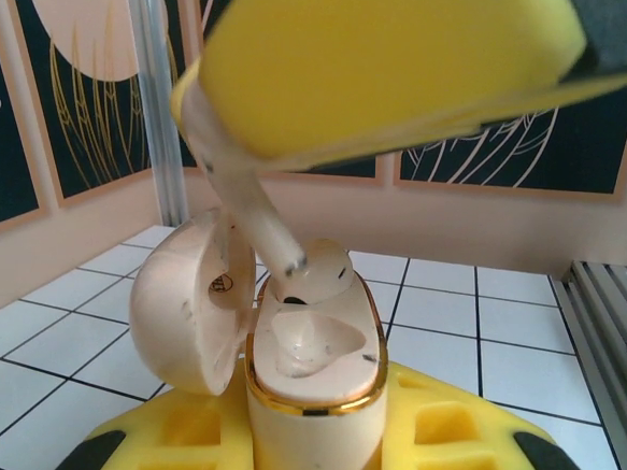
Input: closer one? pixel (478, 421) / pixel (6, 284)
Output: Pixel (478, 421)
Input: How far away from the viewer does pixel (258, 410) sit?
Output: Around 60 mm
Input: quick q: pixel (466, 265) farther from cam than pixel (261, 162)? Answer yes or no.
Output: Yes
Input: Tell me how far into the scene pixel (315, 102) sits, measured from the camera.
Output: Around 47 mm
